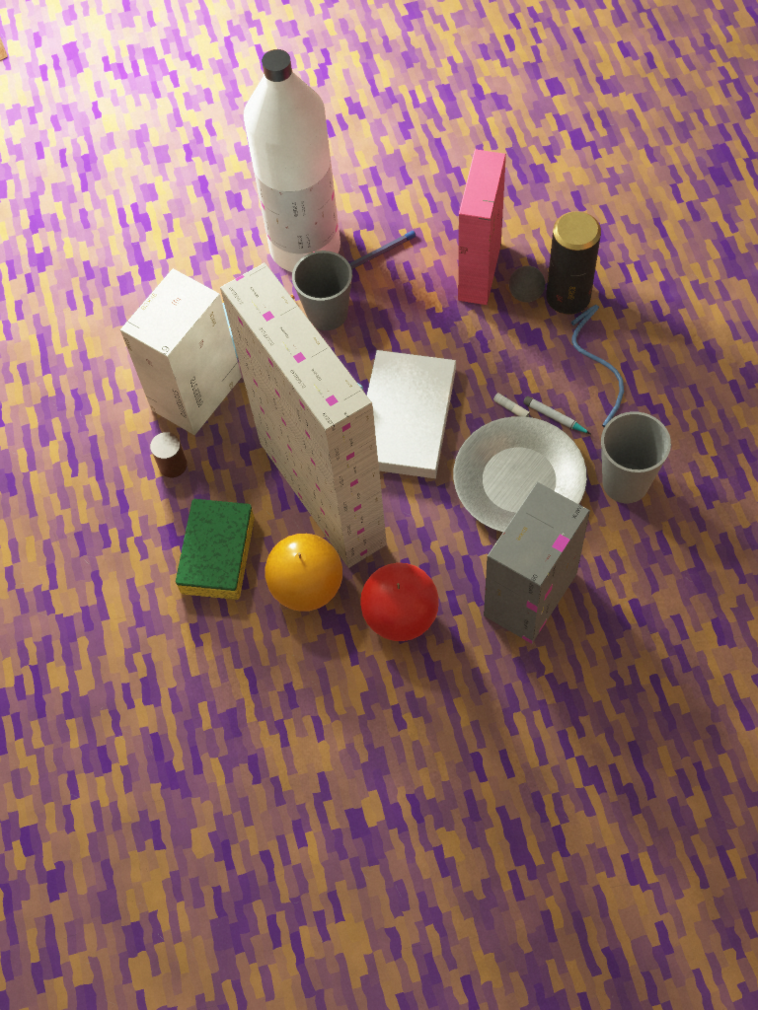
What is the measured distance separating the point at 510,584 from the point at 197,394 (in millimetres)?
430

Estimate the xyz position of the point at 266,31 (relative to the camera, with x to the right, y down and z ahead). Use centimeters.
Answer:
(-15.1, -64.0, 185.3)

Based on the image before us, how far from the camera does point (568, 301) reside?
1601mm

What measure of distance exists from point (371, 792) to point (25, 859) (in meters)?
0.353

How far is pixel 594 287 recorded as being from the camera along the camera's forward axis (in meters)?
1.646

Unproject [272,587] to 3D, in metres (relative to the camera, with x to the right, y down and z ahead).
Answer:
(-0.111, 0.086, 1.435)

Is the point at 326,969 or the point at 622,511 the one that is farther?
the point at 622,511

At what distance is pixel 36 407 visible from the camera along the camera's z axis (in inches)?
63.30

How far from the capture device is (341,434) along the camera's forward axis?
49.01 inches

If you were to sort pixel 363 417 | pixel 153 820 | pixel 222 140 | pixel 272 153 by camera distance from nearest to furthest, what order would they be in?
1. pixel 363 417
2. pixel 153 820
3. pixel 272 153
4. pixel 222 140

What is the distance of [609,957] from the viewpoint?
1308mm

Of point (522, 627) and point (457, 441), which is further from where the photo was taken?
point (457, 441)

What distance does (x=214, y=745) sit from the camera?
1.418 m

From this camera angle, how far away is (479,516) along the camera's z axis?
1500mm

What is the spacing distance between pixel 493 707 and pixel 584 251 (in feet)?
1.676

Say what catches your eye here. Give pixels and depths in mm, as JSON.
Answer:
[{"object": "pen", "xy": [554, 414], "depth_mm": 1560}, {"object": "pencil", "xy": [383, 250], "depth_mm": 1675}]

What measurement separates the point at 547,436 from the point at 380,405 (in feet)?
0.629

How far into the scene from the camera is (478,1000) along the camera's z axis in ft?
4.252
